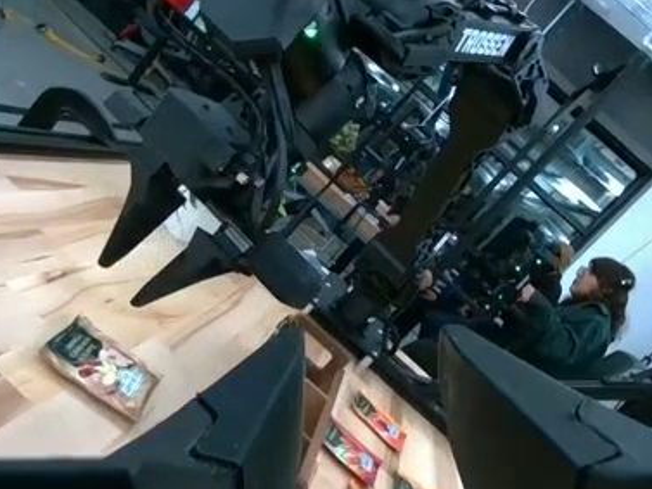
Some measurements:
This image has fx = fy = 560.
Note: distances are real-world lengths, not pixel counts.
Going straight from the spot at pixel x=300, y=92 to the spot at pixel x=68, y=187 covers 33 centimeters.
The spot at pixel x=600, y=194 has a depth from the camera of 353 centimeters.
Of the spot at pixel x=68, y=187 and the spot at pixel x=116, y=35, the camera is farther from the spot at pixel x=116, y=35.
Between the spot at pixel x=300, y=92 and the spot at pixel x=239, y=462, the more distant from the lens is the spot at pixel x=300, y=92.
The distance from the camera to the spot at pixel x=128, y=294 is 48 centimeters.
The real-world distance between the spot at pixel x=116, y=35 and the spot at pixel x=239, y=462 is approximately 501 centimeters.
